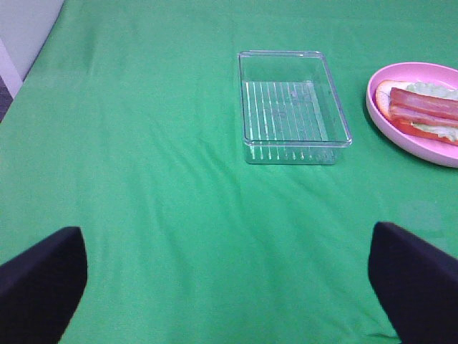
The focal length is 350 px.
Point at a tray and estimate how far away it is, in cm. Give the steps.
Pixel: (293, 100)
Endpoints: (242, 110), (341, 104)
Apparent size = √((341 - 242)² + (110 - 104)²) = 99 px
Actual size ≈ 14.1 cm
Depth = focal length × actual size / apparent size = 350 × 14.1 / 99 = 49.8 cm
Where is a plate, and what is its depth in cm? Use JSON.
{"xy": [392, 131], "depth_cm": 48.2}
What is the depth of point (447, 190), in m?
0.45
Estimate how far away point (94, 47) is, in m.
0.62
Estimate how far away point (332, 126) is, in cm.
49.3
